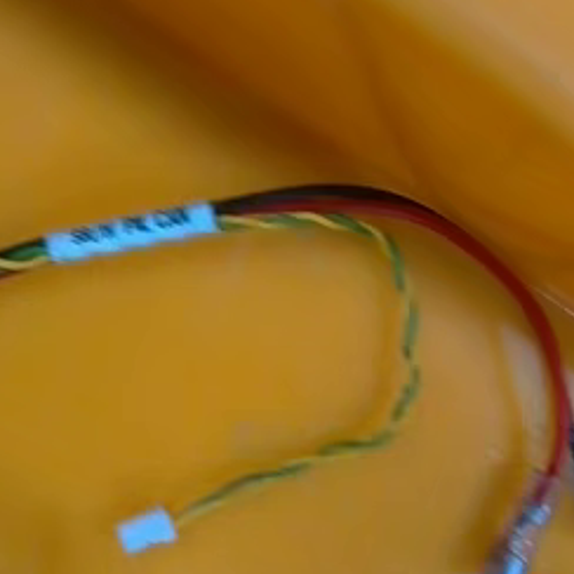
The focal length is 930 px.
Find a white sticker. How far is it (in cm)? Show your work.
Pixel: (175, 224)
Endpoints: (49, 249), (215, 216)
Size in pixels = √((215 - 49)² + (249 - 216)²) = 169 px
Actual size ≈ 2.4 cm
Distance = focal length · actual size / size in pixels = 930 · 2.4 / 169 = 13.2 cm
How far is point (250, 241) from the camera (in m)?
0.142
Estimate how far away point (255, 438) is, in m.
0.150
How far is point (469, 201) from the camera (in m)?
0.111
